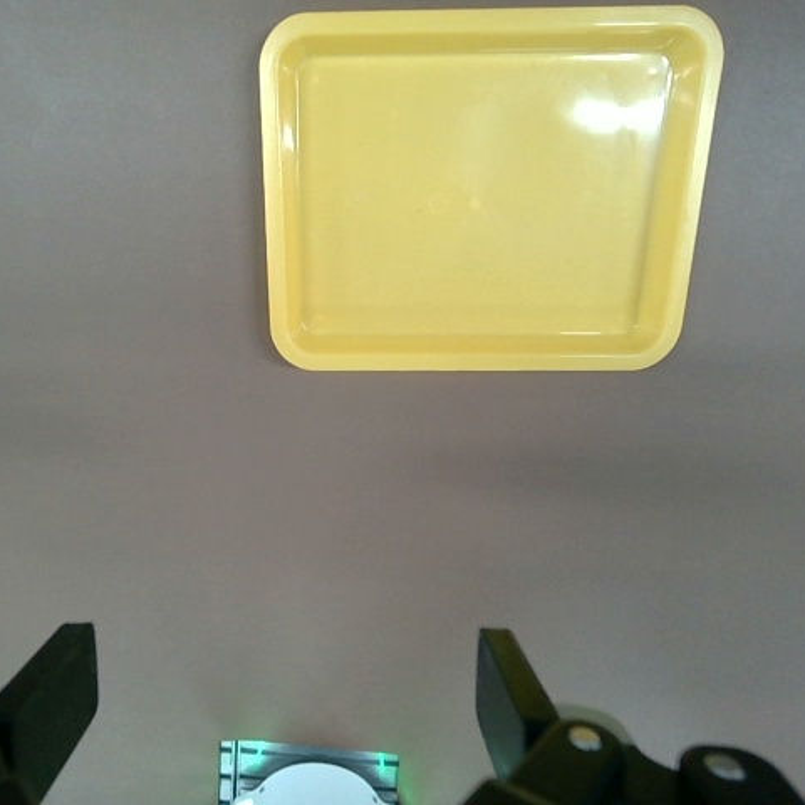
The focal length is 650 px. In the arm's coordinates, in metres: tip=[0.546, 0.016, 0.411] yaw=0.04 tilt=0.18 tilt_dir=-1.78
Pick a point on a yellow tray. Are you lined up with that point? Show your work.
Yellow tray: pixel (487, 175)
Spot straight below the gripper: (339, 338)
Gap right in the image ≈ 0.118 m
Gap up in the image ≈ 0.130 m
Image right, in the arm's axes = (cos(yaw), sin(yaw)) = (cos(0.04), sin(0.04)) = (0.999, 0.040)
Image up, in the arm's axes = (-sin(yaw), cos(yaw)) = (-0.040, 0.999)
Move = gap right · image right + gap up · image up = 0.118 · (0.999, 0.040) + 0.130 · (-0.040, 0.999) = (0.113, 0.135) m
Goal = tip + move = (0.546, 0.016) + (0.113, 0.135) = (0.659, 0.151) m
Length of the move = √(0.113² + 0.135²) = 0.176 m
Lined up (within 0.02 m)? 0.176 ≥ 0.02, so no
